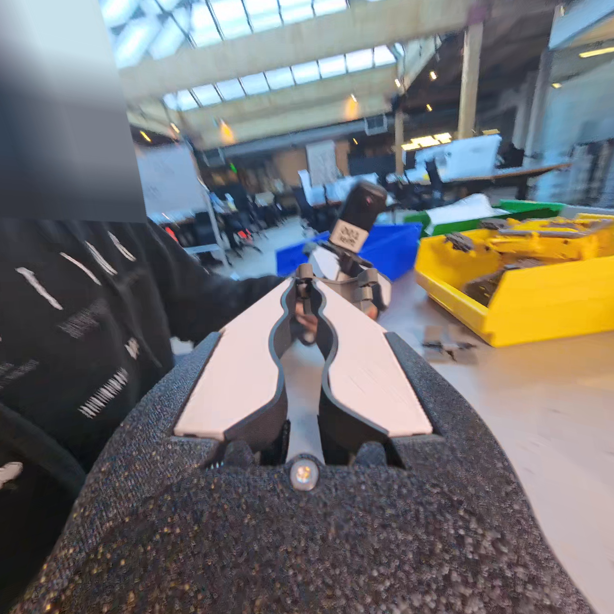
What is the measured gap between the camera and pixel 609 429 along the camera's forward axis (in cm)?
21.1

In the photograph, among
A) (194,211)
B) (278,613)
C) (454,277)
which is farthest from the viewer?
(194,211)

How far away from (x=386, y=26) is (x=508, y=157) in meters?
3.043

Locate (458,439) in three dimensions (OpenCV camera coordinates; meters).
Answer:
(0.036, 0.031, 0.062)

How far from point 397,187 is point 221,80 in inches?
136.60

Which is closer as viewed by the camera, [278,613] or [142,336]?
[278,613]

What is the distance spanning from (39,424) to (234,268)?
12.810 feet

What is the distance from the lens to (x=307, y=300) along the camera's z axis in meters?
0.154

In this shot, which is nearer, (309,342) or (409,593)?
(409,593)

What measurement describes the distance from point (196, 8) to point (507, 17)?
478.9 centimetres

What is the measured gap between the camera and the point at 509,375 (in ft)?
0.916

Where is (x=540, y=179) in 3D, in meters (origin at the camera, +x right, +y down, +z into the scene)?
(4.250, -2.330, 4.716)

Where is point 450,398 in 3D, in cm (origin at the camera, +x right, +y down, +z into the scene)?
(3.9, 2.5, 7.1)

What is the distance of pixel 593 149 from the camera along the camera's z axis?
3.974m

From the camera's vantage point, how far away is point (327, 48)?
399.8cm

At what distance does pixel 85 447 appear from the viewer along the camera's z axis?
0.198 metres

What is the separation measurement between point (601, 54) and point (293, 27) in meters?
4.517

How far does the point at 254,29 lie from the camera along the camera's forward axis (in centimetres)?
390.6

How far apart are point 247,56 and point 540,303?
5.520 m

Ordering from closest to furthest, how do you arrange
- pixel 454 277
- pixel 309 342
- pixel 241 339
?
pixel 241 339 → pixel 309 342 → pixel 454 277

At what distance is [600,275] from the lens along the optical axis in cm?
27.7

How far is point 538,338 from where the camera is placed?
0.318 metres

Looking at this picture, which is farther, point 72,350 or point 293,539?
point 72,350
